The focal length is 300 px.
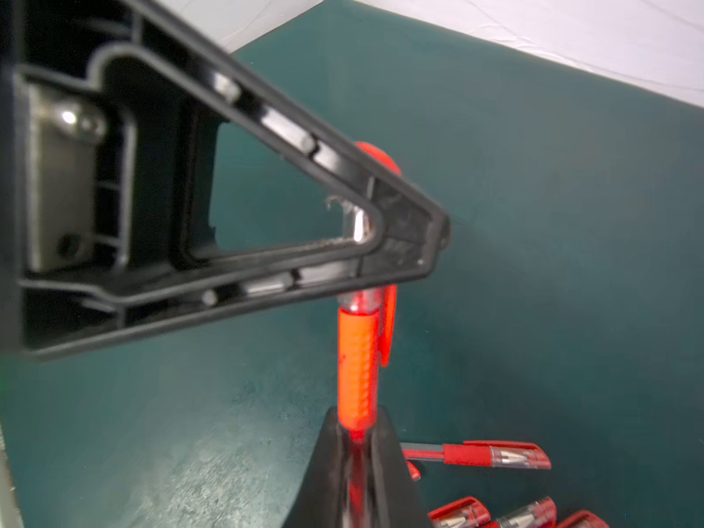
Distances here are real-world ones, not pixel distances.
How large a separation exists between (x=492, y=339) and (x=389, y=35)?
51.6cm

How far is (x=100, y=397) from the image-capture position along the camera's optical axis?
9.49 inches

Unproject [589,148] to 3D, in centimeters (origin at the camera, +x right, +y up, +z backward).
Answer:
(27.3, 12.4, -34.0)

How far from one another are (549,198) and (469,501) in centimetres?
26.9

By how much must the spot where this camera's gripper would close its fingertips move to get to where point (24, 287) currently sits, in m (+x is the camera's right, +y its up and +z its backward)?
(-0.054, 0.045, 0.048)

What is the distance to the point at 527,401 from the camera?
0.22 m

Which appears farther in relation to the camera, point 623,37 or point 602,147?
point 623,37

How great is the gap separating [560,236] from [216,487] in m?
0.34

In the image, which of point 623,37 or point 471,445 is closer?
point 471,445

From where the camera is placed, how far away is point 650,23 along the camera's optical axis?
1.148ft

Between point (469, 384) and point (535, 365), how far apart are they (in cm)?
5.3

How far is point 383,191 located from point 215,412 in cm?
23.1

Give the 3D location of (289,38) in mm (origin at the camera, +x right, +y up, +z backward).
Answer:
(-117, 393, -544)

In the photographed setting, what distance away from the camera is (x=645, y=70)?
37.6 centimetres

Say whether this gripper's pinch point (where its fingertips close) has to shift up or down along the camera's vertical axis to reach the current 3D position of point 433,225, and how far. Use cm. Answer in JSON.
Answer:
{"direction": "up", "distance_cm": 5.7}

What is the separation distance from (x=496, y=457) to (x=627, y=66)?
48.7 cm

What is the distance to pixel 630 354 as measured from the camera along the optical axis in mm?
227

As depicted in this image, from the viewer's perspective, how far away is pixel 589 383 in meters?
0.22

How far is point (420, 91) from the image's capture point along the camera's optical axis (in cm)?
42.1

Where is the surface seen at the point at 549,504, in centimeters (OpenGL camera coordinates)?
(12.1, -13.8, -18.5)

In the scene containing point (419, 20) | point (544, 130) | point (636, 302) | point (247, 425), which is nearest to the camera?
point (247, 425)

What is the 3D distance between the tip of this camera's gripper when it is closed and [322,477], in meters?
0.03

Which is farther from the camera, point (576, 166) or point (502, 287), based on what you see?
point (576, 166)

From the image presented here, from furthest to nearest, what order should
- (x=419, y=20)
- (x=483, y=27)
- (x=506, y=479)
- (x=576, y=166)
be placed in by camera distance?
1. (x=419, y=20)
2. (x=483, y=27)
3. (x=576, y=166)
4. (x=506, y=479)

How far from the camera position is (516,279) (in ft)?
0.87

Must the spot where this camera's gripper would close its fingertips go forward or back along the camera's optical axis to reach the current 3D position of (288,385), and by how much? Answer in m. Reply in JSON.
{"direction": "forward", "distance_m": 0.138}

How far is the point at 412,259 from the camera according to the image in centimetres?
6.9
